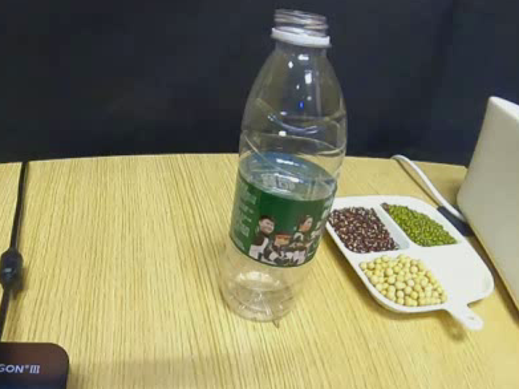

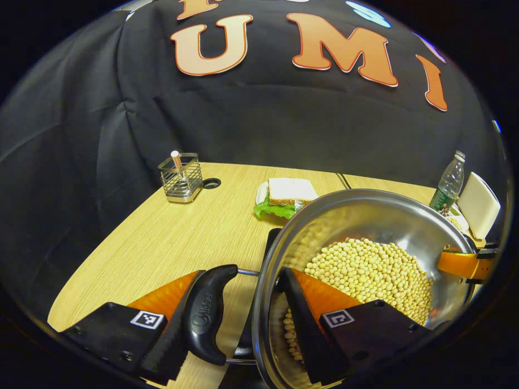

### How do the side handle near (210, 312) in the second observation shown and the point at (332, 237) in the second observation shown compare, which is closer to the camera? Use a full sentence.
Of the point at (332, 237) in the second observation shown and the side handle near (210, 312) in the second observation shown, the one nearer the lens is the side handle near (210, 312) in the second observation shown.

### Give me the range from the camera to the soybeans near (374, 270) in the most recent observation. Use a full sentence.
The distance from the camera to the soybeans near (374, 270) in the most recent observation is 14.5 cm.

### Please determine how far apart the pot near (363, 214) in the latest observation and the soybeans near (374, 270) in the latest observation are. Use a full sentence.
The direct distance between the pot near (363, 214) in the latest observation and the soybeans near (374, 270) in the latest observation works out to 7.4 cm.

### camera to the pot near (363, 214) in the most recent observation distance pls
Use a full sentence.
Along the camera's viewing axis, the pot near (363, 214) in the most recent observation is 17.9 cm out.

